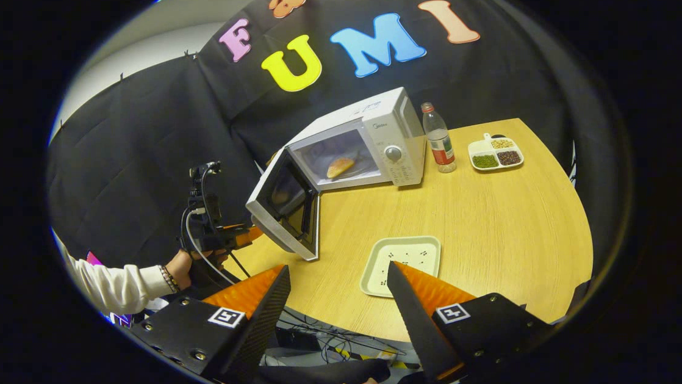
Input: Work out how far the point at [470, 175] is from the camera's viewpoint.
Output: Estimated at 43.7 centimetres.
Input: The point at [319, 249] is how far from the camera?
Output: 50.8 centimetres.
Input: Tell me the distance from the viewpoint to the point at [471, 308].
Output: Roughly 6.3 centimetres from the viewpoint.
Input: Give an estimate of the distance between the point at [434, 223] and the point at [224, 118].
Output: My estimate is 134.5 centimetres.
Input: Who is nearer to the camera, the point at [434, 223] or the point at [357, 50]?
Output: Looks like the point at [434, 223].
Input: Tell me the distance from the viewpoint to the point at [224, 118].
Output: 105.9 centimetres from the camera.
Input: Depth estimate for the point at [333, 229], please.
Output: 55.1 centimetres, roughly.
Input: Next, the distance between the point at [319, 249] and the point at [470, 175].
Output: It's about 46.2 centimetres.
